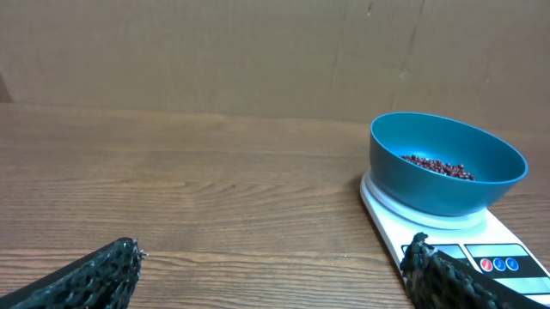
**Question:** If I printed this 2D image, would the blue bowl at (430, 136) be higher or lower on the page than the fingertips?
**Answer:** higher

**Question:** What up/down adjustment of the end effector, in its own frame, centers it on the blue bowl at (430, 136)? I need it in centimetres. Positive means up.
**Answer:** -8.2

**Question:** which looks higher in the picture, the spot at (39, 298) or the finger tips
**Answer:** the finger tips

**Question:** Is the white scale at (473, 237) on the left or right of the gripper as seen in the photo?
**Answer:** right

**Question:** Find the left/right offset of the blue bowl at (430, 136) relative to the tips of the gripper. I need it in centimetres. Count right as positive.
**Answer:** +22.6

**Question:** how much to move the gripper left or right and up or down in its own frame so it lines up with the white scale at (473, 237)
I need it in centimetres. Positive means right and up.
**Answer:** (+22.0, -14.6)

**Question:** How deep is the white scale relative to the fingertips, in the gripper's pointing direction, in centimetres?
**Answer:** 16.6

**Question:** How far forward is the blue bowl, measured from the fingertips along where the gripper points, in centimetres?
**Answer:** 30.5

